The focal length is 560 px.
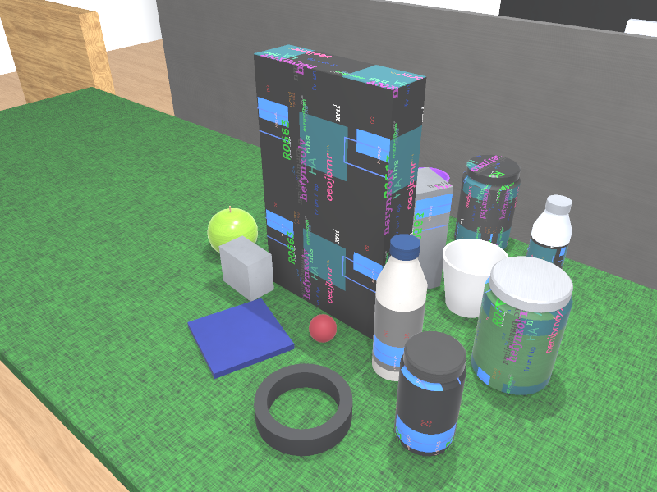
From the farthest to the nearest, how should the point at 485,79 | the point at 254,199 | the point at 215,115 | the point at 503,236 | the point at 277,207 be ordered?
1. the point at 215,115
2. the point at 485,79
3. the point at 254,199
4. the point at 503,236
5. the point at 277,207

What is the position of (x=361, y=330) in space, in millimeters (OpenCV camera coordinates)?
(41, 105, 695)

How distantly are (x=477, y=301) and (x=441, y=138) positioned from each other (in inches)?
22.74

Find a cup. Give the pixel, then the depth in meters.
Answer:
(465, 283), 0.686 meters

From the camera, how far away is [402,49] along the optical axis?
116.1 cm

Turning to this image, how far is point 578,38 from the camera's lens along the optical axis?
0.936 meters

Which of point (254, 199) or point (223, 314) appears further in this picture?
point (254, 199)

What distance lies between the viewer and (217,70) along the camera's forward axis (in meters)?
1.572

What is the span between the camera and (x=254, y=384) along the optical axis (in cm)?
62.8

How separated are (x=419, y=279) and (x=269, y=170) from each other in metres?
0.240

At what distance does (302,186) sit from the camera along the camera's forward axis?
25.89 inches

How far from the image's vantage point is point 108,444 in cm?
56.2

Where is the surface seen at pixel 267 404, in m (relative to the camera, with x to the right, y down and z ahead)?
(-0.064, 0.166, 0.583)

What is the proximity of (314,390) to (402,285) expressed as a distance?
6.33 inches

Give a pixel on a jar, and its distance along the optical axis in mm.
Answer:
(488, 199), 789 mm

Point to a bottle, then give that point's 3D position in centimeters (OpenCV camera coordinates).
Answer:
[397,305], at (7.1, 6.1, 57.3)

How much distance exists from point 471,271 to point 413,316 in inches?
8.07

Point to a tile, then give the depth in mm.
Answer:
(239,337), 682 mm

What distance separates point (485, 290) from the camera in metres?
0.588

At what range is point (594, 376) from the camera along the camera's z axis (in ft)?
2.090

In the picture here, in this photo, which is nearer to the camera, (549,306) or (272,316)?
(549,306)
